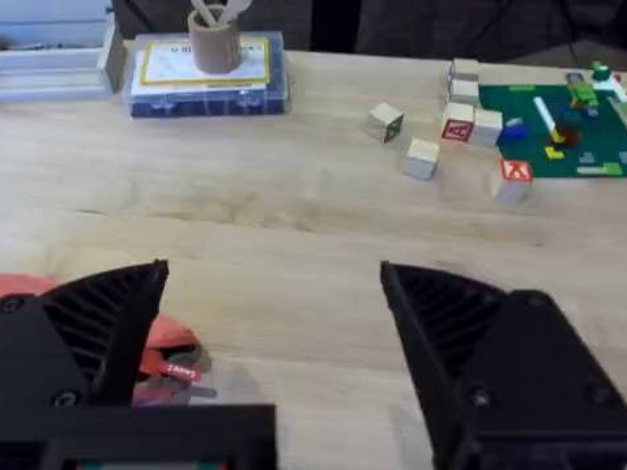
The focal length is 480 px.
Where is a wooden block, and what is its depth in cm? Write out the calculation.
Position in the image: (384, 119)
Endpoints: (374, 138), (393, 108)
Size in pixels = sqrt((393 - 374)**2 + (138 - 108)**2) = 36 px
True size ~ 3.9 cm
Depth = focal length * true size / size in pixels = 480 * 3.9 / 36 = 52.0 cm
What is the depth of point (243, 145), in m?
0.564
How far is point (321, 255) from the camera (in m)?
0.473
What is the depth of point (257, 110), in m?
0.589
